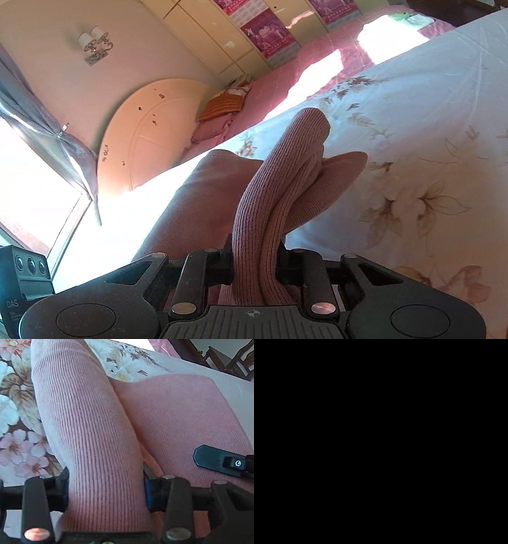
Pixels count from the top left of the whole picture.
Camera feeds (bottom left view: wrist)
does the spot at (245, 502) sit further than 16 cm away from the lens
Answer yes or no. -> No.
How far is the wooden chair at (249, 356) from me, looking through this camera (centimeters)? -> 228.0
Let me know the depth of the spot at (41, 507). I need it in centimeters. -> 7.7
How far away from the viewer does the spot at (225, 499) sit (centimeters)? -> 8.3
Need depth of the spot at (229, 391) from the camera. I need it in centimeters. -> 63.1
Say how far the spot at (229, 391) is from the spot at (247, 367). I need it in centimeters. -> 207.2
